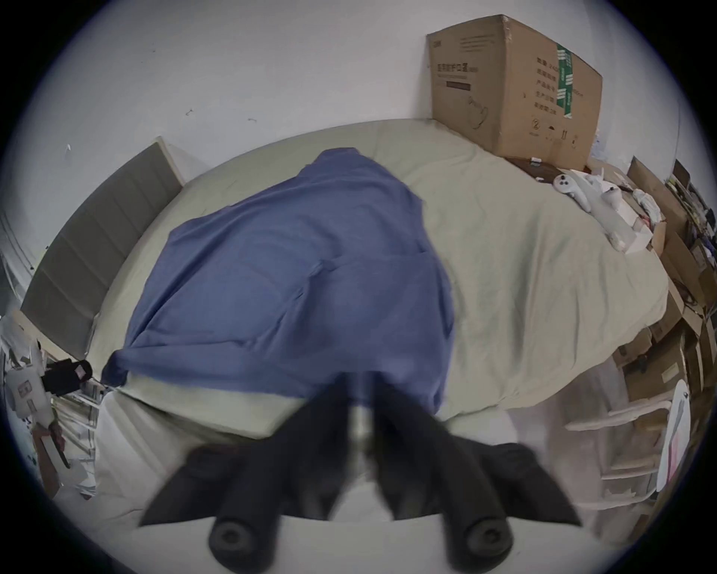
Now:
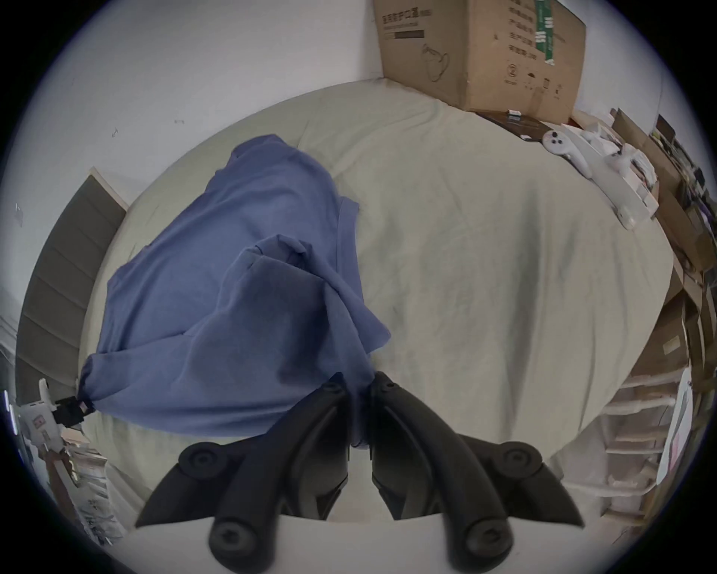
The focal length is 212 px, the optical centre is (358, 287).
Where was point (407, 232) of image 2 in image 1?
[453, 224]
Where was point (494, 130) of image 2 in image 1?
[516, 172]
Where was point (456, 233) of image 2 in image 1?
[482, 229]
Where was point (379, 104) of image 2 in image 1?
[432, 142]
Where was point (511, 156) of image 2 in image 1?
[525, 192]
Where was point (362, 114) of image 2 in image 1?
[419, 148]
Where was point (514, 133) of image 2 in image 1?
[532, 175]
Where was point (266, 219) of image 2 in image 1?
[360, 201]
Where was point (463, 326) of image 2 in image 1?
[486, 273]
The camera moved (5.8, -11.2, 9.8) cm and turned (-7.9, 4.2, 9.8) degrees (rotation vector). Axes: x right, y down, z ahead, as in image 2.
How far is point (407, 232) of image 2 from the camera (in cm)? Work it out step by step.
Match in image 1: (453, 224)
Lens distortion: too large to triangulate
Estimated depth: about 20.7 cm
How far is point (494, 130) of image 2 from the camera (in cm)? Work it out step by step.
Match in image 1: (516, 172)
Lens distortion: too large to triangulate
Estimated depth: about 30.1 cm
